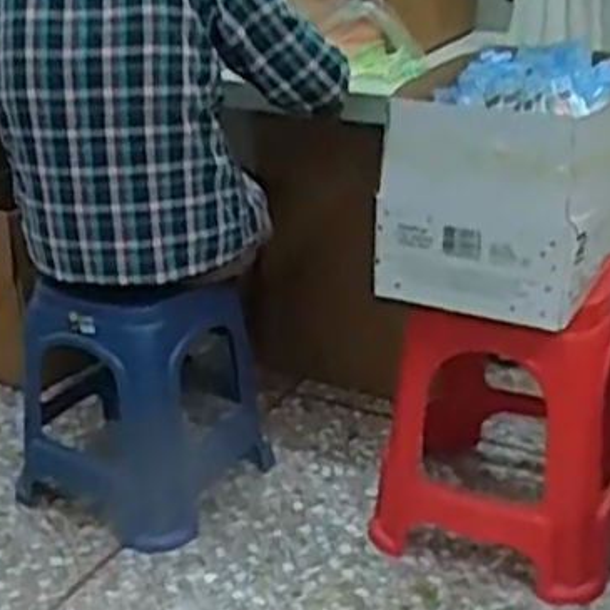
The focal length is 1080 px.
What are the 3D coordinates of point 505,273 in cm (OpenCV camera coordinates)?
(26.3, -4.2, 144.0)

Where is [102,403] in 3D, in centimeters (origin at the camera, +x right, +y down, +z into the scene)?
(-38.6, 18.8, 204.7)

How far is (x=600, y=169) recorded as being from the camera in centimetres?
141.4

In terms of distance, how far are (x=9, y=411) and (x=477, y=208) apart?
3.759 feet

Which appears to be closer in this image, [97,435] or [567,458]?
[567,458]

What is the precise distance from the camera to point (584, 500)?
1.65 meters

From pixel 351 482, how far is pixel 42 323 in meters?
0.63

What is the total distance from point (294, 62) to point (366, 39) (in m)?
0.45

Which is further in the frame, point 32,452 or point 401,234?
point 32,452

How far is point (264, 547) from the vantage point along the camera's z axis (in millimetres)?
1773

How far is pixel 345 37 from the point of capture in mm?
2061

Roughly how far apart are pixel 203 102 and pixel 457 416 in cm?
84.5

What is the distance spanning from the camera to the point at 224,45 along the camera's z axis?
5.214ft

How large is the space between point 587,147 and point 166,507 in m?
0.92

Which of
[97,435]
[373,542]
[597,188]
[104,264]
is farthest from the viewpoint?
[97,435]

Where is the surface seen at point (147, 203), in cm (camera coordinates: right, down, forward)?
(-23.3, -15.1, 159.3)

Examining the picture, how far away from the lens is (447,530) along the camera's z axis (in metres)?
1.83

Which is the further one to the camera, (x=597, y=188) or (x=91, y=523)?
(x=91, y=523)

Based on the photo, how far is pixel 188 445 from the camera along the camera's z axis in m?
1.95

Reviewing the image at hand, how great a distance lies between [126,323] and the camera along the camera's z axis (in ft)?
5.54

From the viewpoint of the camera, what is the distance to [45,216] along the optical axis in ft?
5.27

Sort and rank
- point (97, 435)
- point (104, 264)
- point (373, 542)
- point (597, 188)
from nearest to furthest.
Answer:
point (597, 188)
point (104, 264)
point (373, 542)
point (97, 435)

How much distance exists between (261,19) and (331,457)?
2.818 feet
